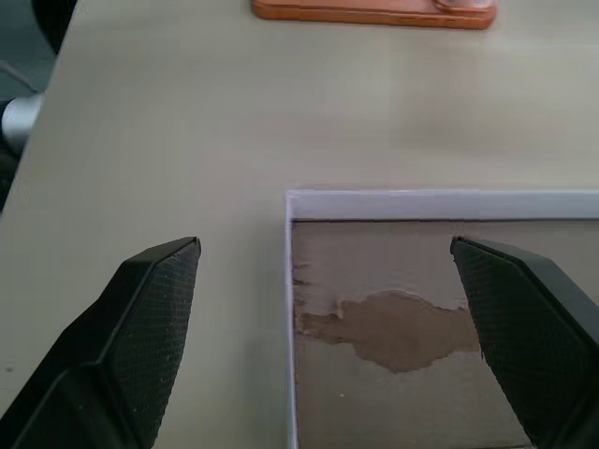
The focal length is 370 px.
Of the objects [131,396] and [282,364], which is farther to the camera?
[282,364]

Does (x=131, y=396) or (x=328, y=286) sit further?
(x=328, y=286)

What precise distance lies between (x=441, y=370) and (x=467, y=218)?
0.227 feet

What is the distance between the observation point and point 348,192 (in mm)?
168

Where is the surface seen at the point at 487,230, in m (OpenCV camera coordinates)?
(0.085, 0.003, 0.163)

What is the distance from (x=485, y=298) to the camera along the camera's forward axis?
0.09 m

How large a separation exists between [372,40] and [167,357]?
222 millimetres

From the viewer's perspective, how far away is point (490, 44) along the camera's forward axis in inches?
9.23

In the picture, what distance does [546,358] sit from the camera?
65 mm

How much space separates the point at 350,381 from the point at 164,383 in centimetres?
7.6

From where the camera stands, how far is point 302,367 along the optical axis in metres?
0.13

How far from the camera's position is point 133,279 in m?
0.07

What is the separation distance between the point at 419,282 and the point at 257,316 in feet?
0.22

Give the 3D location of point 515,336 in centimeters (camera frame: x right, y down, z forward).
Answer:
(4.4, 2.2, 7.3)

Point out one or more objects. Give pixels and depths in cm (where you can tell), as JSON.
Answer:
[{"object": "white box", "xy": [393, 201], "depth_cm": 16.7}, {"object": "phone", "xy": [373, 12]}]

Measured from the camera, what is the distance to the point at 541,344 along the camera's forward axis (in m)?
0.07

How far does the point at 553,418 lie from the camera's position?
63mm

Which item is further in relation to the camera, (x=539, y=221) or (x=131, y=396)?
(x=539, y=221)
